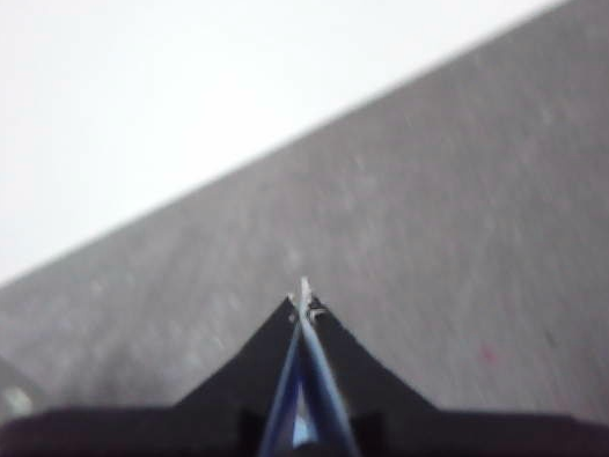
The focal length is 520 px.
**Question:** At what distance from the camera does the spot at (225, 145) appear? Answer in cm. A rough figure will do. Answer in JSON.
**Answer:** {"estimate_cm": 84}

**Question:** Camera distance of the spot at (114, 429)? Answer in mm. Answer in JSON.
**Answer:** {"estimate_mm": 55}

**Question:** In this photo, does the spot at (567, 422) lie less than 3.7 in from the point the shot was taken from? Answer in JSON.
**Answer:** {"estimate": true}

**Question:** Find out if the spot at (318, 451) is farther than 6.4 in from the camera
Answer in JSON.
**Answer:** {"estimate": false}

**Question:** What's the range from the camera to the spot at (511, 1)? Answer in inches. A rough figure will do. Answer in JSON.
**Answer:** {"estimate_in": 27}

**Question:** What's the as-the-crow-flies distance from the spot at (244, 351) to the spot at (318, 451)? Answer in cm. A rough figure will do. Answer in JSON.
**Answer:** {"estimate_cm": 2}

